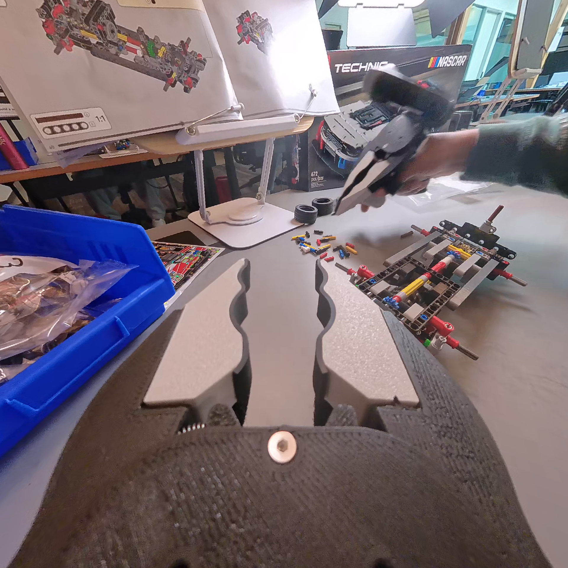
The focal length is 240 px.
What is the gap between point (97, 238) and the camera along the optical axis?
10.20 inches

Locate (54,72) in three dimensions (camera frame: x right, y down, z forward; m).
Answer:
(-0.228, -0.211, 0.237)

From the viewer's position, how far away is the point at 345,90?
1.653 feet

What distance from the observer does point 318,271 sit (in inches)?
4.99

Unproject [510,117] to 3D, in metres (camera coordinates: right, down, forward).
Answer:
(1.203, -0.887, 1.266)

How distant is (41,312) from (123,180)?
1.558m

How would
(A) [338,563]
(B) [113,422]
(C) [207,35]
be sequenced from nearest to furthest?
(A) [338,563] → (B) [113,422] → (C) [207,35]

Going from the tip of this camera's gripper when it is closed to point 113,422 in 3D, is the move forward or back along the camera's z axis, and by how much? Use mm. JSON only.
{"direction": "back", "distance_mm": 95}

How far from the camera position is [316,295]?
29.0cm

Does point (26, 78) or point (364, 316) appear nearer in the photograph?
point (364, 316)

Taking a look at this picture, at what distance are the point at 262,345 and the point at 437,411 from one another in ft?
0.614

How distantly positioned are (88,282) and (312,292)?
0.229 m

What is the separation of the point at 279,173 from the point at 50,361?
1.056 m

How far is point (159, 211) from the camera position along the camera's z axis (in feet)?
6.509

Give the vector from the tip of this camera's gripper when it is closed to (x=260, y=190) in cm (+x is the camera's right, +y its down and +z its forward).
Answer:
(-5.1, -19.1, 37.0)

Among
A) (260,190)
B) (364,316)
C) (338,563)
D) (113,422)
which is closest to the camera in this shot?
(338,563)

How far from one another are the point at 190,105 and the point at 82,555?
0.394 metres

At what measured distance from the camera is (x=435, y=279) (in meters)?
0.227

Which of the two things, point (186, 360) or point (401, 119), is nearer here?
point (186, 360)

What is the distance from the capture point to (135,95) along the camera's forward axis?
0.275m

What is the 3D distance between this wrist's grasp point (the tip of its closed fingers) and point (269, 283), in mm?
164

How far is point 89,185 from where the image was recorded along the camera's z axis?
4.308 ft

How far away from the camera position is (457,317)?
0.248 metres

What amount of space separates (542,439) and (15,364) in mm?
385

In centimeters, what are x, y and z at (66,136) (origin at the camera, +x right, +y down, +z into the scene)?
(-22.8, -15.4, 24.9)

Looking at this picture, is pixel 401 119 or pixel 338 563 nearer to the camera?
pixel 338 563

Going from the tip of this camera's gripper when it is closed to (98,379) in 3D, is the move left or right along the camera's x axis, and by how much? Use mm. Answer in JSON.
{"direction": "left", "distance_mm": 168}
